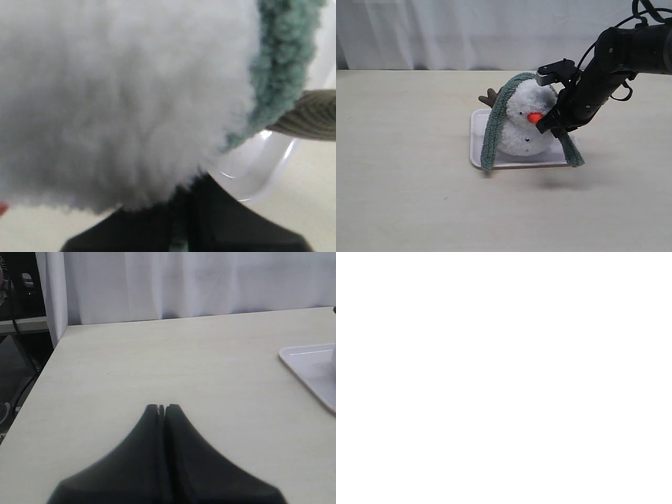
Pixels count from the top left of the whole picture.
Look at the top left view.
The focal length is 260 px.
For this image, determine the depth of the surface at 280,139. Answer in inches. 7.9 in.
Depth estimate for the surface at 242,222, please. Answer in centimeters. 6.3 cm.
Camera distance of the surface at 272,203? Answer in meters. 0.204 m.
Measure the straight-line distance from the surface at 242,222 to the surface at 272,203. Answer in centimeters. 16.0 cm.
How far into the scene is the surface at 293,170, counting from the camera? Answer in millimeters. 200 mm.
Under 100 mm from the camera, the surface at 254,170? Nope.
